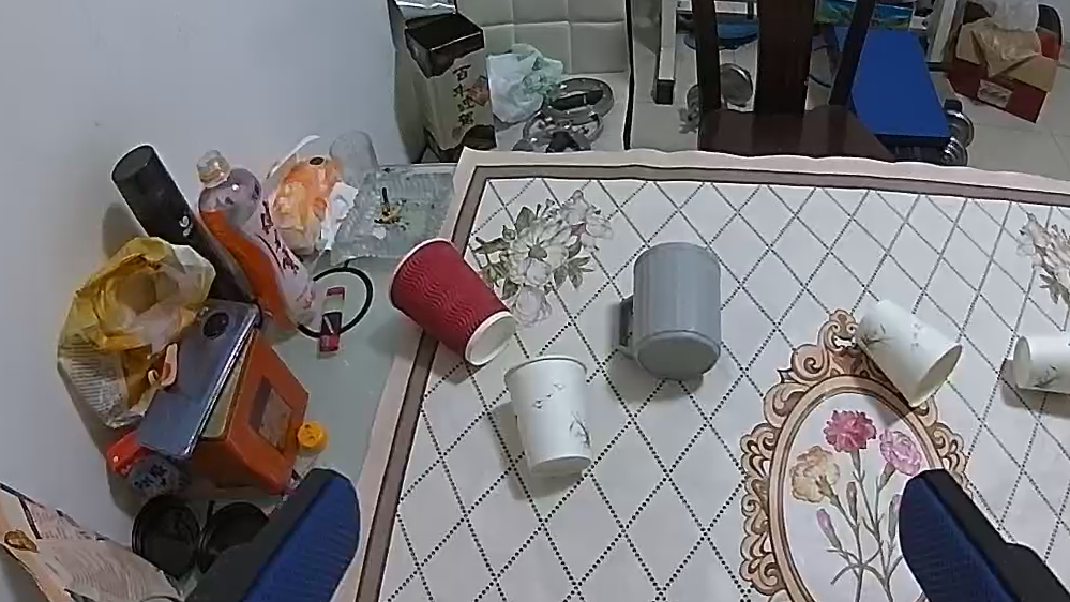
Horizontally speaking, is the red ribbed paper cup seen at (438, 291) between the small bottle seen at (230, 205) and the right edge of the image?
yes
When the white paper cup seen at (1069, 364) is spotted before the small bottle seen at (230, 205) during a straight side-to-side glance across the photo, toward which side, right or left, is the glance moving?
left
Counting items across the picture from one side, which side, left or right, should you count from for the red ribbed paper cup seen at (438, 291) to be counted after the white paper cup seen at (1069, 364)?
right
